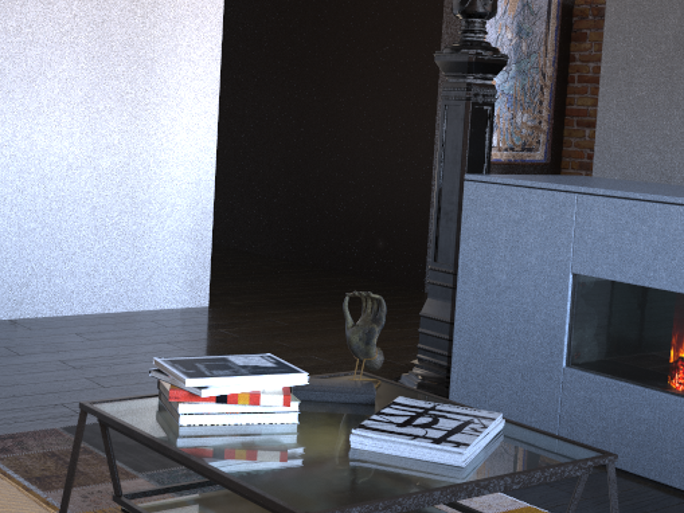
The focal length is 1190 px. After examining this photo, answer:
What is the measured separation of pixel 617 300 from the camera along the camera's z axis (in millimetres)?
3652

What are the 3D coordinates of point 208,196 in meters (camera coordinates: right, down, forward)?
(-0.67, -0.30, 5.98)

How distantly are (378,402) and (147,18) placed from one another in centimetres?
348

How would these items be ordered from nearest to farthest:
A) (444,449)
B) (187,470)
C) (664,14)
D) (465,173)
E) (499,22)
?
(444,449) → (187,470) → (465,173) → (664,14) → (499,22)

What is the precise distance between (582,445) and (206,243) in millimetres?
3824

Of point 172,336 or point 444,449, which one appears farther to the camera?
point 172,336

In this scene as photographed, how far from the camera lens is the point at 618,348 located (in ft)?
12.0

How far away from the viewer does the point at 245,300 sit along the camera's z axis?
20.8 ft

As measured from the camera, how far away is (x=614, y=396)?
12.0 feet

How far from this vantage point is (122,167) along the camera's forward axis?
222 inches

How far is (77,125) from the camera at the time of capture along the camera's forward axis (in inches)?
215

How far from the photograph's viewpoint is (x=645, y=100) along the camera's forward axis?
629 cm

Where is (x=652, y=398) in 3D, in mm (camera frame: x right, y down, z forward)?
(897, 410, 3547)

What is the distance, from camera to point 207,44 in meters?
5.85

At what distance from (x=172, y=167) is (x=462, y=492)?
3979mm

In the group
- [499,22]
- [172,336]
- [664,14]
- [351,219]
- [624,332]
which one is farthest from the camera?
[351,219]

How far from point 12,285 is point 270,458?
3.50 metres

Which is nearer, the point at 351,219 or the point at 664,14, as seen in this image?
the point at 664,14

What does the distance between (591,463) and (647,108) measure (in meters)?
4.31

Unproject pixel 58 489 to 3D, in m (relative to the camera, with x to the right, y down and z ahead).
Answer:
(-0.74, 0.61, 3.09)

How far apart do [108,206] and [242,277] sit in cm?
165

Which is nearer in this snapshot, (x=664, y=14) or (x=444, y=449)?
(x=444, y=449)

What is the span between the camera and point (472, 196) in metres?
4.07
